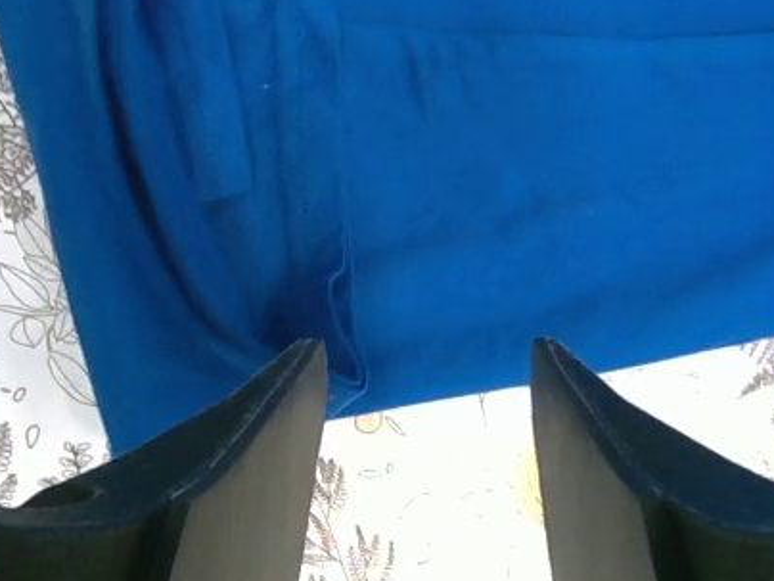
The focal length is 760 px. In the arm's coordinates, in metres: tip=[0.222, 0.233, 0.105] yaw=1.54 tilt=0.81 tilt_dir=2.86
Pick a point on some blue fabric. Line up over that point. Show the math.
Blue fabric: at (430, 79)
Going straight down, the gripper lands at: (358, 294)
Error right in the image: about 0.023 m
Error up in the image: about 0.067 m
Image right, in the arm's axes = (cos(yaw), sin(yaw)) = (cos(1.54), sin(1.54)) = (0.031, 1.000)
Image up, in the arm's axes = (-sin(yaw), cos(yaw)) = (-1.000, 0.031)
Move = error right * image right + error up * image up = 0.023 * (0.031, 1.000) + 0.067 * (-1.000, 0.031) = (-0.066, 0.025) m
Goal = tip + move = (0.222, 0.233) + (-0.066, 0.025) = (0.156, 0.258) m
Length of the move = sqrt((-0.066)^2 + 0.025^2) = 0.071 m
Already lined up (within 0.02 m)? 0.071 >= 0.02, so no
